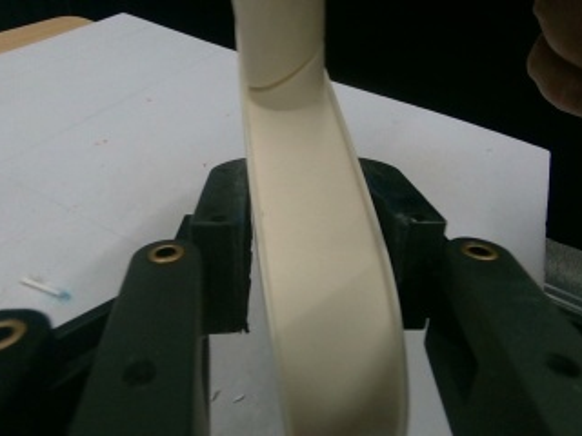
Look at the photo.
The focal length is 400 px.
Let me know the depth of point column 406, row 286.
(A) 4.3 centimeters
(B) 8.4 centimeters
(B)
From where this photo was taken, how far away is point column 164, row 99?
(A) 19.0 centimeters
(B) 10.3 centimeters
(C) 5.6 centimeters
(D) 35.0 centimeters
(D)
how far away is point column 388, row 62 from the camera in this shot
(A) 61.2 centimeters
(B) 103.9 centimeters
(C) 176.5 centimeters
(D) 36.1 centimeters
(A)
